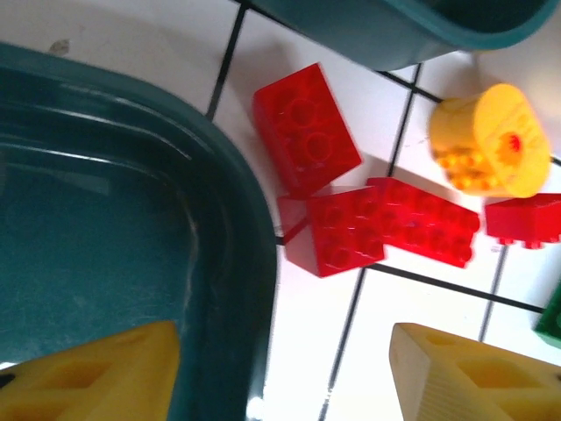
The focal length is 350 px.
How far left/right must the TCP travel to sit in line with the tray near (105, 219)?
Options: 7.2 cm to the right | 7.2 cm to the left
7.2 cm to the left
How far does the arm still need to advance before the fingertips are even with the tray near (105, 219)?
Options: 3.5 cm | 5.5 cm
5.5 cm
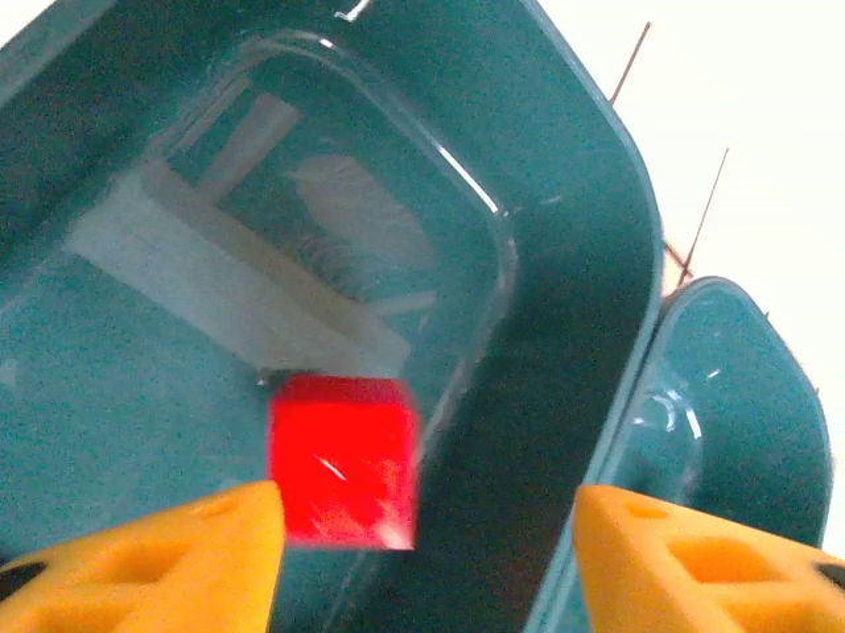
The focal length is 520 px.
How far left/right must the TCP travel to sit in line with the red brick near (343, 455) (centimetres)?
1.9 cm to the left.
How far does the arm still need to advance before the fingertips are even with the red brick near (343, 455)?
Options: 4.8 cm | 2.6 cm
2.6 cm
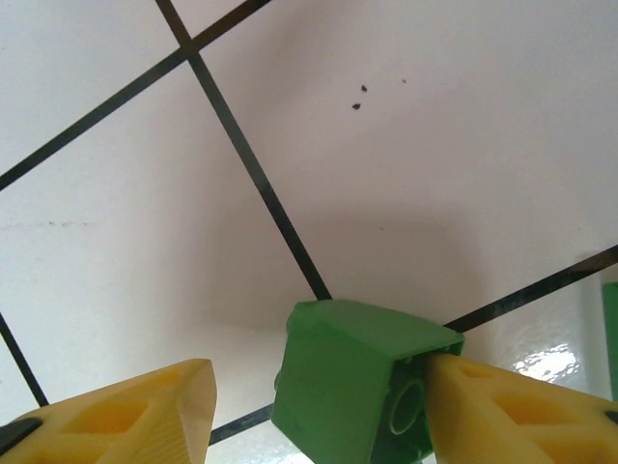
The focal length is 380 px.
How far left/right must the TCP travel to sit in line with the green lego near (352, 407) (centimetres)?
0.7 cm to the right.
